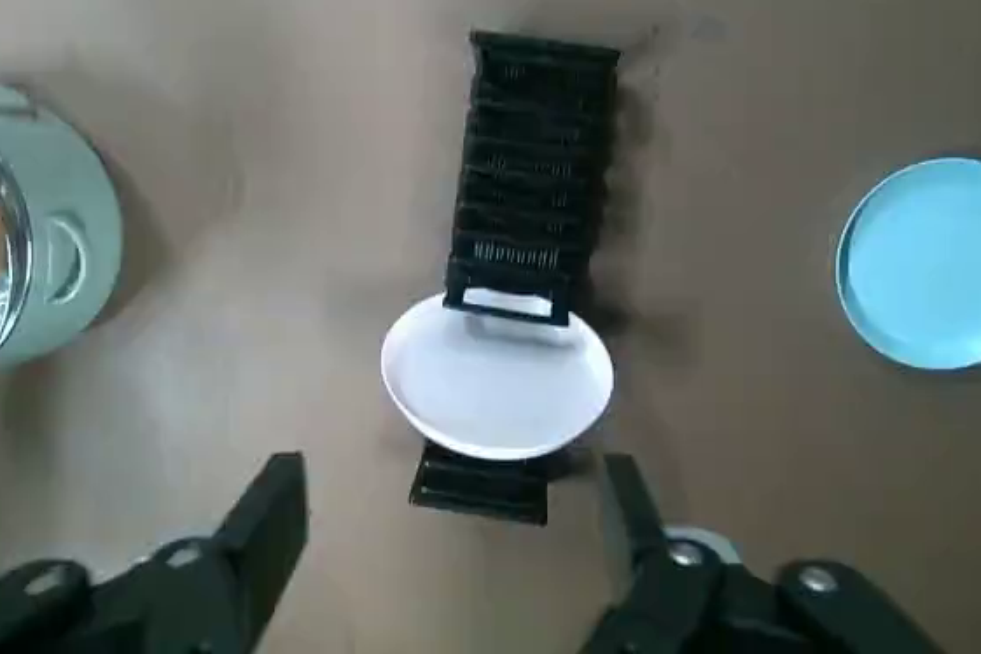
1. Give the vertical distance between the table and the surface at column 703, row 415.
0.0 cm
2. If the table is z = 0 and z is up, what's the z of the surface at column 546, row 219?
4.2 cm
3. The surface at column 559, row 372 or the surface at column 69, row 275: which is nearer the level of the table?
The surface at column 559, row 372
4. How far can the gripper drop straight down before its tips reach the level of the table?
47.3 cm
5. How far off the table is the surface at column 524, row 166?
3.6 cm
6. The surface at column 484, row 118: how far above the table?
3.2 cm
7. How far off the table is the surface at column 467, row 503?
7.3 cm
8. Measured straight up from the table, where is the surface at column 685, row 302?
0.0 cm
